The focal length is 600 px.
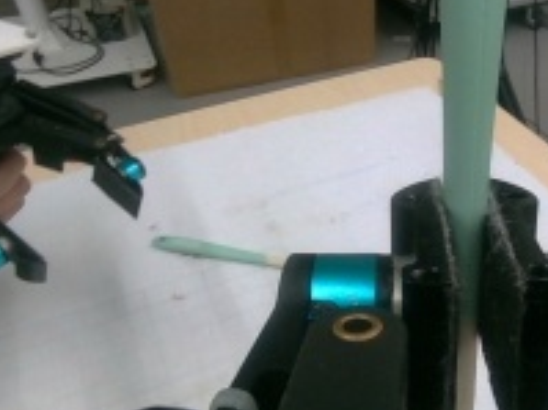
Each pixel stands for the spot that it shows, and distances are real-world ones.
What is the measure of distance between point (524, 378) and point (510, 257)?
17 millimetres

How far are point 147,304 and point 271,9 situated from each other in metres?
1.668

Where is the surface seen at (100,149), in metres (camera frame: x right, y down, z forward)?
(-0.106, -0.035, 0.407)

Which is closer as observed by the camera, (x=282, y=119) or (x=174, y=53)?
(x=282, y=119)

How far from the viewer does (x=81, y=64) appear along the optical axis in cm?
214.5

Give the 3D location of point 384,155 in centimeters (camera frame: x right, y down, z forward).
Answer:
(11.8, -5.3, 63.3)

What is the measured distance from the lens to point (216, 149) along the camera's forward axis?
2.208 ft

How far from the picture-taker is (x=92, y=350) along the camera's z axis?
47.8 cm

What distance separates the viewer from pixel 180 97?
208.8 centimetres

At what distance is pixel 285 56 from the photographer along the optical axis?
6.941 feet

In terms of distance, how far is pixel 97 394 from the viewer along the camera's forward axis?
0.447m

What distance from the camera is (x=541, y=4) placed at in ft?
8.135

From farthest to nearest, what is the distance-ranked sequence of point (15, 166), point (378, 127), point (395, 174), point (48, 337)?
point (378, 127) → point (395, 174) → point (48, 337) → point (15, 166)

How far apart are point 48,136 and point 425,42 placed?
1.311 m

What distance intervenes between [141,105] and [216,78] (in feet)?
0.835

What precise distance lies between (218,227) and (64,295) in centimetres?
13.6

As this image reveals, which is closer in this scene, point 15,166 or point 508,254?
point 508,254

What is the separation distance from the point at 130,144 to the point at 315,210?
0.259 metres

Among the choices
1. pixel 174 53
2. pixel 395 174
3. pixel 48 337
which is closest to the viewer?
pixel 48 337

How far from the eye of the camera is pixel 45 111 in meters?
0.408

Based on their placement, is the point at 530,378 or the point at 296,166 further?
the point at 296,166

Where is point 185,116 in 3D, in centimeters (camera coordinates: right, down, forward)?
(-10.2, -10.6, 76.0)

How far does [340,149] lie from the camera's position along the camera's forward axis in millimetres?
648
